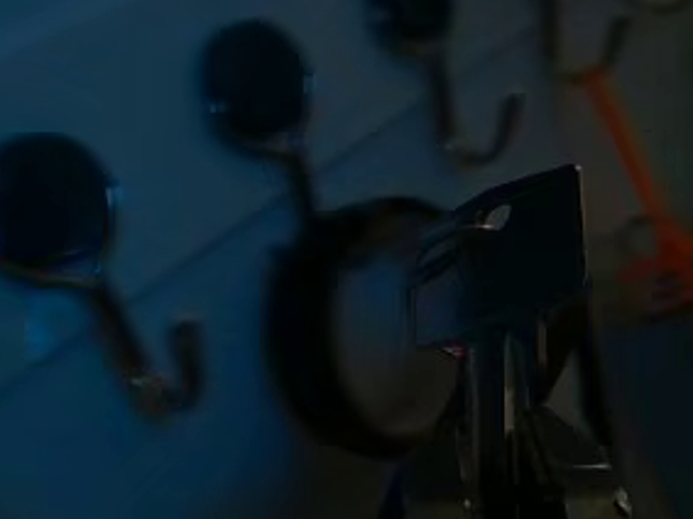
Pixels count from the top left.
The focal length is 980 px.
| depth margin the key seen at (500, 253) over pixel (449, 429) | 24 mm |
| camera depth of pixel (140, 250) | 141 mm |
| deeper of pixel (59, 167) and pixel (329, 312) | pixel (329, 312) |
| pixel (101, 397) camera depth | 136 mm |
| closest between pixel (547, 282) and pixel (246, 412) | pixel (547, 282) |
